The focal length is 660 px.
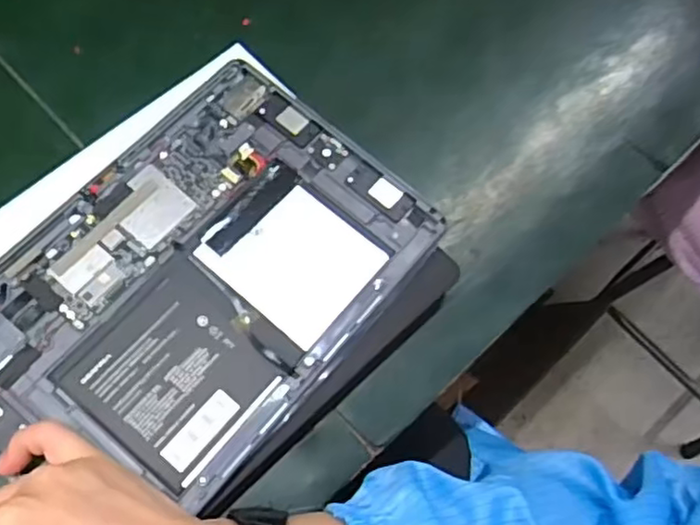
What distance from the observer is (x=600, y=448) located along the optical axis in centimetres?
107.4

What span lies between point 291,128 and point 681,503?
28.6 cm

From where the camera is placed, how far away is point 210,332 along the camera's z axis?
34.3 centimetres

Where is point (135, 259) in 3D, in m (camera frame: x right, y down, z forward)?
(-0.117, -0.002, 0.355)

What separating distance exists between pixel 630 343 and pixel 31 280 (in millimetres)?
1028

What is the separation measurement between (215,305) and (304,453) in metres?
0.093

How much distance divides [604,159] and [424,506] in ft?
0.883

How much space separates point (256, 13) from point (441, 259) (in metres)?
0.220

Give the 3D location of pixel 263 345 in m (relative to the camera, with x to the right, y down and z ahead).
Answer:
(-0.046, 0.044, 0.346)

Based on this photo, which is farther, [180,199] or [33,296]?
[180,199]

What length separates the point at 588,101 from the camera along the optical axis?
18.70 inches

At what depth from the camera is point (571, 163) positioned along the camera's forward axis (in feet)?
1.461

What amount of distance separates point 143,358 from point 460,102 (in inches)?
10.52

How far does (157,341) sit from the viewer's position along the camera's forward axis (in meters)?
0.338

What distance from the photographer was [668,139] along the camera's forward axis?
46.5 centimetres

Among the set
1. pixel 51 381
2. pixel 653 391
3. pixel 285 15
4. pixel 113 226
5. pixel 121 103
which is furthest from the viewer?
pixel 653 391

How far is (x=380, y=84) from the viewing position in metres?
0.458

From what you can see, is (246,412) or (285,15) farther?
(285,15)

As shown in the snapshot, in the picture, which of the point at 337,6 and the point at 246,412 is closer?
the point at 246,412

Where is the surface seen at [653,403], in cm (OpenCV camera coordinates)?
(50.1, 23.5, 112.5)

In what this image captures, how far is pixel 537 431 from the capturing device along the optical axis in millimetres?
1141

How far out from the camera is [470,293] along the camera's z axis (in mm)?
403

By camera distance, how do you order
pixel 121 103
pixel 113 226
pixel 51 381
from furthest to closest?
pixel 121 103 → pixel 113 226 → pixel 51 381
